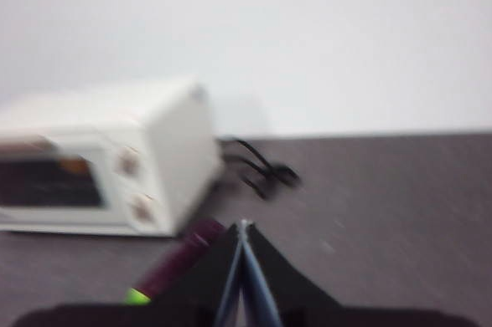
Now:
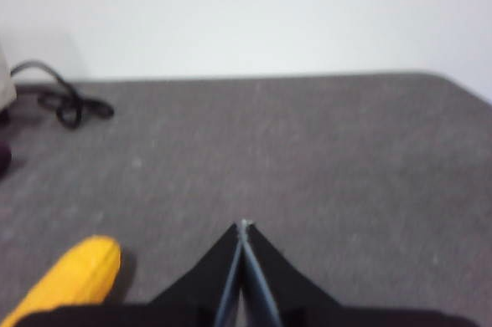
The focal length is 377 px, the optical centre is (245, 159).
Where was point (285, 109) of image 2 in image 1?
[480, 182]
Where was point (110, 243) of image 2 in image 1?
out of view
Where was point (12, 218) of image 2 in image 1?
hidden
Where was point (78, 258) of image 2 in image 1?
out of view
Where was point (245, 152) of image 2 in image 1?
[439, 244]
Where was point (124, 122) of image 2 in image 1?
[309, 193]
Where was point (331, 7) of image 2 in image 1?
out of view
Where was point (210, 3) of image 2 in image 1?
[390, 64]
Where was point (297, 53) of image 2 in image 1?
[490, 107]
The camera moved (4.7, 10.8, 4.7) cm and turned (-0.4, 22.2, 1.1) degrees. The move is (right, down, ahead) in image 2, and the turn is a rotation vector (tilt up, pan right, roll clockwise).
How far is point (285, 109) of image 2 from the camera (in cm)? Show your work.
Same point in image 1: (480, 182)
Lens distortion: small
Corrected for the turn = (480, 182) rotated by (0.4, -22.2, -1.1) degrees = (310, 174)
Disparity in y = 174 - 109 = 65 px
Pixels from centre = 174 - 159 = 15 px
Depth = (focal length · move down - pixels from centre · move ahead) / disparity = (377 · 10.8 - 15 · 4.7) / 65 = (4071.6 - 70.5) / 65 = 4001.1 / 65 = 61.6 cm
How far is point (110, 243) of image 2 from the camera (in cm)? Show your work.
Same point in image 1: out of view, so can't triangulate
Depth by eye ≈ 28.9 cm
